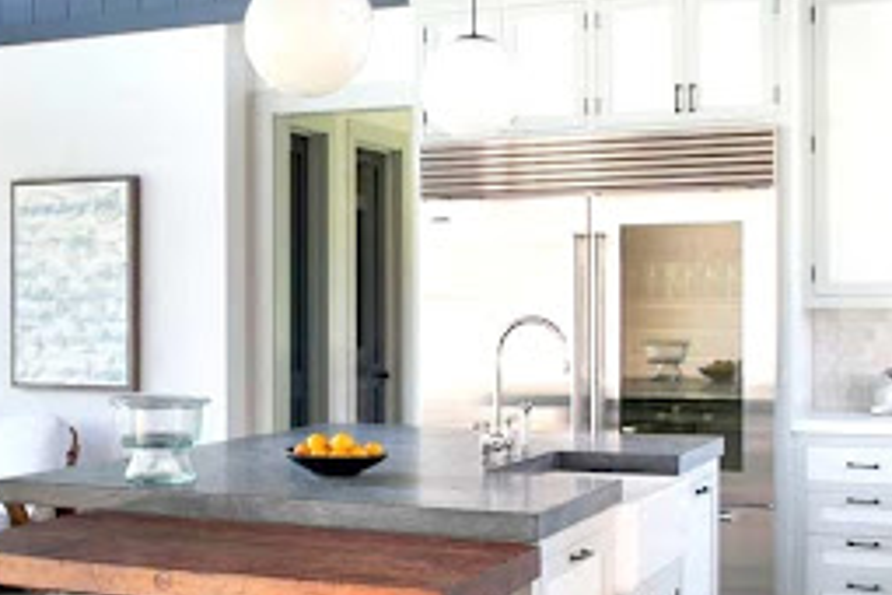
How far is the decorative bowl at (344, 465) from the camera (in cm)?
400.4
